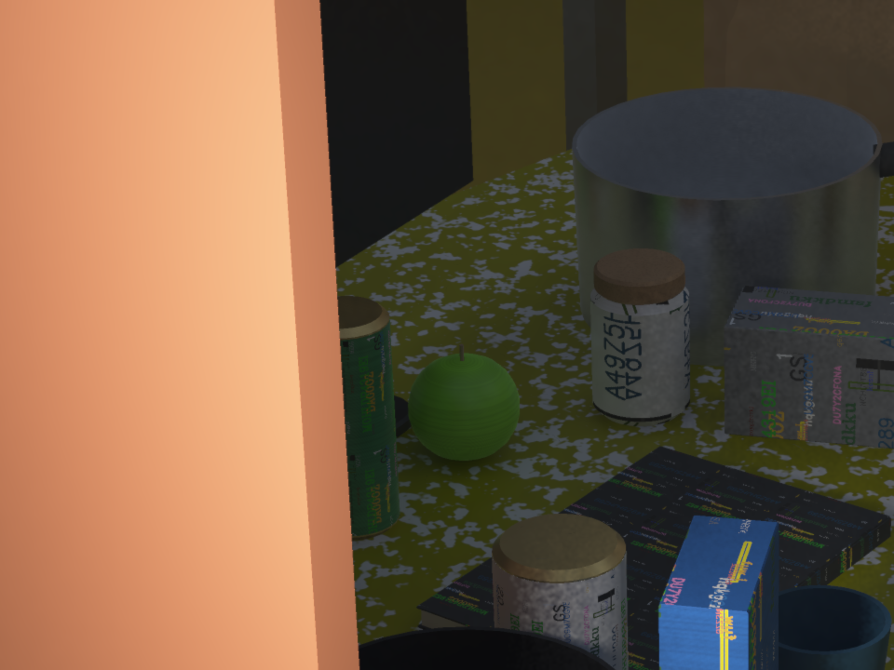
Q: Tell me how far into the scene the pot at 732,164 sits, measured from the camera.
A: 2.17 m
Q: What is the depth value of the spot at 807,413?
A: 1.91 m
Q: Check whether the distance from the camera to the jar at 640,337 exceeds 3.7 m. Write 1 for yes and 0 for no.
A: 0
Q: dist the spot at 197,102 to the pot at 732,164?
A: 1.06 m
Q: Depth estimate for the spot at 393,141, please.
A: 2.03 m
